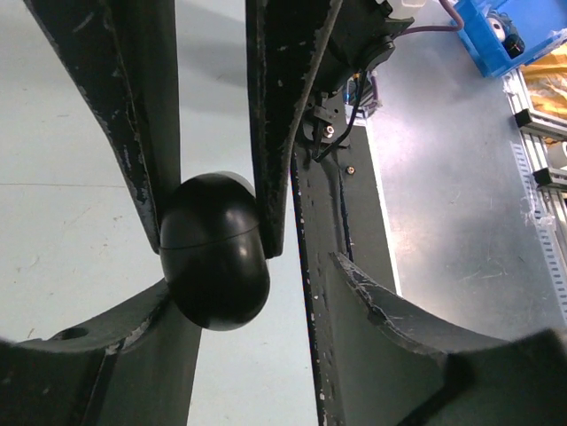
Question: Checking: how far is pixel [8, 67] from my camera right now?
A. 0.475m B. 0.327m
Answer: B

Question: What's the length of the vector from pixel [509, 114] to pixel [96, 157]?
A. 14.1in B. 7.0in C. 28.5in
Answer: C

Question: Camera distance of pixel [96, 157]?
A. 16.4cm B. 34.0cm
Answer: B

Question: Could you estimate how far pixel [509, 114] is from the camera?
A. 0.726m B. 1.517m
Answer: A

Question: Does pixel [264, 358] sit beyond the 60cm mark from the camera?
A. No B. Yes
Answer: A

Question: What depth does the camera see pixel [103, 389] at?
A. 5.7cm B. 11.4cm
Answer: A

